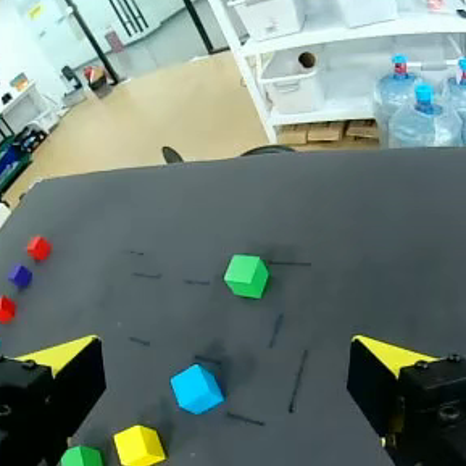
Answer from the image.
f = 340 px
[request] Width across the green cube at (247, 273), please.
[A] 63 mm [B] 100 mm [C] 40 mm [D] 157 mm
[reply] C
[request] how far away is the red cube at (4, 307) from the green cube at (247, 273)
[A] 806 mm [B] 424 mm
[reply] B
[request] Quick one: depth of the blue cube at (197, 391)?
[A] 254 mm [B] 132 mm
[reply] A
